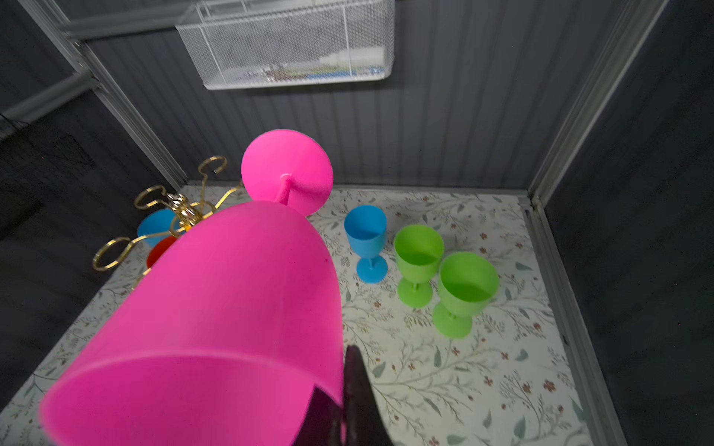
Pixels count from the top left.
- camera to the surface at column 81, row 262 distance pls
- 0.701 meters
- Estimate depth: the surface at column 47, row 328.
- 0.640 meters
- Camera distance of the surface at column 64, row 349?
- 0.599 meters
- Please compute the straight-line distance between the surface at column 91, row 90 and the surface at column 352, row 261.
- 0.854 meters
